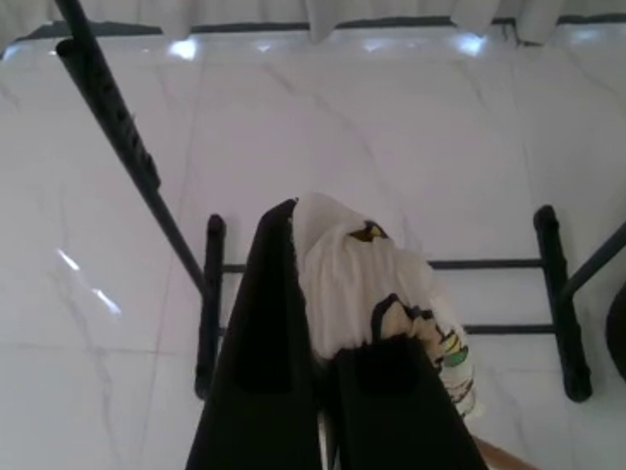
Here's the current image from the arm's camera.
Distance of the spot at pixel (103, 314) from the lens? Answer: around 3.8 ft
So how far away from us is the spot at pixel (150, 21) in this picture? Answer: around 4.9 ft
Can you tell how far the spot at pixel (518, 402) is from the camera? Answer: around 3.6 ft
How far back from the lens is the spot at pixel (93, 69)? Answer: around 1.8 ft
